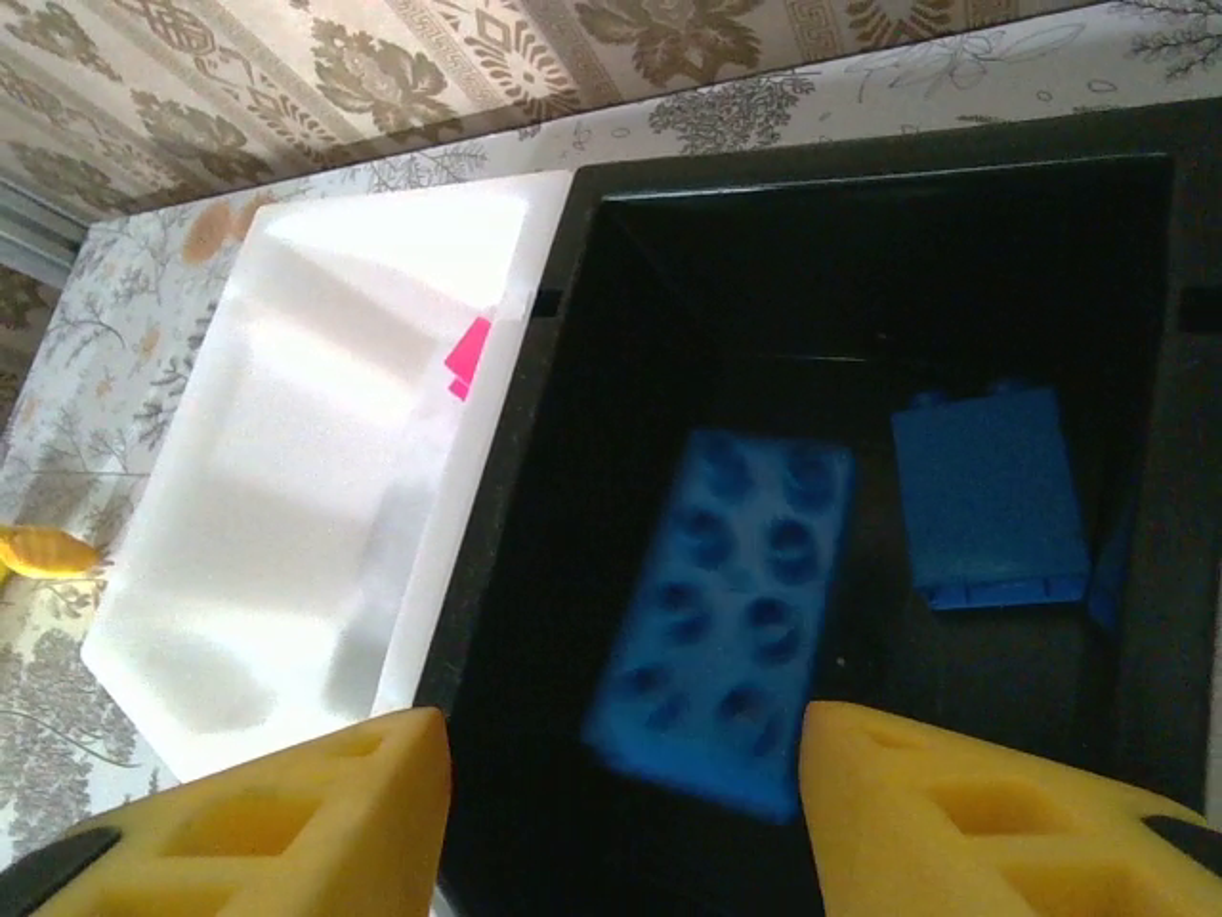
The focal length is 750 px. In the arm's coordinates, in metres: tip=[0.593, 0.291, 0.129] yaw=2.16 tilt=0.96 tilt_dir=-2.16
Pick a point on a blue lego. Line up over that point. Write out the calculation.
Blue lego: pixel (701, 696)
Spot straight below the gripper: (788, 755)
Error right in the picture ≈ -0.018 m
Error up in the picture ≈ 0.013 m
Picture right, in the arm's axes = (cos(yaw), sin(yaw)) = (cos(2.16), sin(2.16)) = (-0.556, 0.831)
Picture up, in the arm's axes = (-sin(yaw), cos(yaw)) = (-0.831, -0.556)
Move = error right × picture right + error up × picture up = -0.018 × (-0.556, 0.831) + 0.013 × (-0.831, -0.556) = (-0.001, -0.022) m
Goal = tip + move = (0.593, 0.291) + (-0.001, -0.022) = (0.592, 0.269) m
Length of the move = √((-0.001)² + (-0.022)²) = 0.022 m
Already lined up (within 0.02 m)? 0.022 ≥ 0.02, so no
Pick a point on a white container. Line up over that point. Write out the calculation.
White container: pixel (294, 533)
Spot straight below the gripper: (788, 755)
Error right in the picture ≈ -0.156 m
Error up in the picture ≈ 0.072 m
Picture right, in the arm's axes = (cos(yaw), sin(yaw)) = (cos(2.16), sin(2.16)) = (-0.556, 0.831)
Picture up, in the arm's axes = (-sin(yaw), cos(yaw)) = (-0.831, -0.556)
Move = error right × picture right + error up × picture up = -0.156 × (-0.556, 0.831) + 0.072 × (-0.831, -0.556) = (0.027, -0.170) m
Goal = tip + move = (0.593, 0.291) + (0.027, -0.170) = (0.620, 0.121) m
Length of the move = √(0.027² + (-0.170)²) = 0.172 m
Already lined up (within 0.02 m)? 0.172 ≥ 0.02, so no
